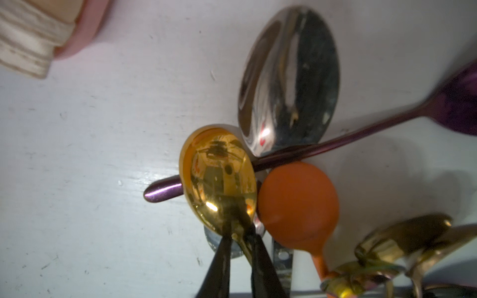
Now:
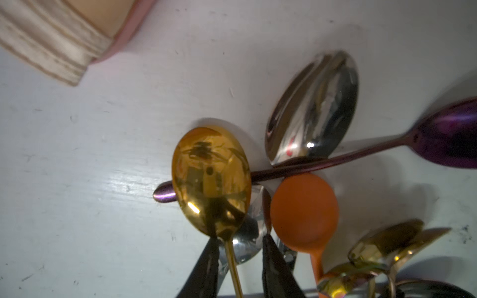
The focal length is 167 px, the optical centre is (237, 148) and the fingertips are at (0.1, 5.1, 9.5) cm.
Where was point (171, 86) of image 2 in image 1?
[150, 74]
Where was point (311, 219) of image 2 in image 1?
[305, 213]
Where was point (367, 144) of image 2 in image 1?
[372, 120]
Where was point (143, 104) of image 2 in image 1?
[125, 95]
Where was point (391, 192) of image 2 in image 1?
[412, 181]
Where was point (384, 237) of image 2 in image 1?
[405, 234]
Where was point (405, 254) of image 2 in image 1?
[431, 254]
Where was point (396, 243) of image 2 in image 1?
[418, 241]
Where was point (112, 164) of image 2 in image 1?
[103, 159]
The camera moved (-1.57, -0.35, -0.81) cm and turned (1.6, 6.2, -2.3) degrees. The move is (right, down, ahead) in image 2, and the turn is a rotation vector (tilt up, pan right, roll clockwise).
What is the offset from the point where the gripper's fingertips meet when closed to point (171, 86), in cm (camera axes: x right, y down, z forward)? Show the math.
In image 1: (150, 74)
Lens distortion: small
Corrected for the turn = (150, 74) rotated by (-1.6, -6.2, 2.3) degrees = (130, 71)
Disparity in x = 130 − 171 = -41 px
Pixels from centre = 130 − 237 = -107 px
Depth = (focal length × move right − pixels from centre × move ahead) ÷ disparity = (167 × (-1.57) − (-107) × (-0.81)) ÷ (-41) = (-262.19 − 86.67) ÷ (-41) = -348.86 ÷ (-41) = 8.5 cm
Right of the camera ≈ -3.3 cm
Down from the camera ≈ -2.9 cm
Offset = (right, down, depth) − fingertips = (-3.3, -2.9, 8.5) − (0.1, 5.1, 9.5) = (-3.4, -8.0, -1.0) cm
Between the fingers? no
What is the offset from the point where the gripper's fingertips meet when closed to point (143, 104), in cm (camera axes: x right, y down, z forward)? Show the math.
In image 1: (125, 95)
Lens distortion: small
Corrected for the turn = (125, 95) rotated by (-1.6, -6.2, 2.3) degrees = (100, 91)
Disparity in x = 100 − 143 = -43 px
Pixels from centre = 100 − 237 = -137 px
Depth = (focal length × move right − pixels from centre × move ahead) ÷ disparity = (167 × (-1.57) − (-137) × (-0.81)) ÷ (-43) = (-262.19 − 110.97) ÷ (-43) = -373.16 ÷ (-43) = 8.7 cm
Right of the camera ≈ -4.8 cm
Down from the camera ≈ -2.1 cm
Offset = (right, down, depth) − fingertips = (-4.8, -2.1, 8.7) − (0.1, 5.1, 9.5) = (-4.9, -7.2, -0.8) cm
Between the fingers? no
